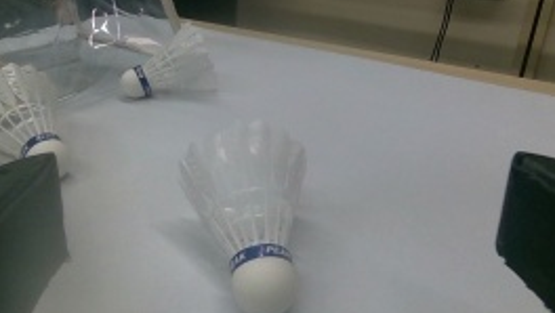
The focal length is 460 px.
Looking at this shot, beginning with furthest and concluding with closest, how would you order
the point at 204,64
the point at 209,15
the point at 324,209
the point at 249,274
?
the point at 209,15, the point at 204,64, the point at 324,209, the point at 249,274

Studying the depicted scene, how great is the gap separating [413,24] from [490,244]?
4.826 ft

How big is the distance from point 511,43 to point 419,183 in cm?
137.4

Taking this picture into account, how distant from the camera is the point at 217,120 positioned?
1.141 ft

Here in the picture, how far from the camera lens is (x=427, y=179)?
0.280 m

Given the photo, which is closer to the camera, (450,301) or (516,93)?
(450,301)

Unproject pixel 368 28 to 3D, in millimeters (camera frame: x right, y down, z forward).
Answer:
(325, -463, 1658)

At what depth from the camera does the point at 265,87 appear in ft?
1.356

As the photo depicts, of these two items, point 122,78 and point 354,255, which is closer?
point 354,255

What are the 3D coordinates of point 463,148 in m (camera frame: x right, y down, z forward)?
(0.124, -0.006, 0.317)

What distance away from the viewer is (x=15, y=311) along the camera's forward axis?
0.228 feet

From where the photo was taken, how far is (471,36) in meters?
1.493

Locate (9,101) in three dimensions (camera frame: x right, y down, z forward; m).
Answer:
(-0.166, -0.034, 0.267)

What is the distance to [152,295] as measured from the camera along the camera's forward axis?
19.1 centimetres

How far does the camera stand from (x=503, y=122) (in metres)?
0.355

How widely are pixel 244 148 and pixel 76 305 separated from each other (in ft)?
0.316

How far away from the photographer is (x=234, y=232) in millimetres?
190

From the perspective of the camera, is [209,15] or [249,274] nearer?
[249,274]

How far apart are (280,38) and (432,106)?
30.2 centimetres

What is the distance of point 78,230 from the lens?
22.8cm

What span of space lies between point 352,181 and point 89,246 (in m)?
0.150

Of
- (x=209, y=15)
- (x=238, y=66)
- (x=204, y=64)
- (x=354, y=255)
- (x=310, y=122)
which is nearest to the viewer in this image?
(x=354, y=255)
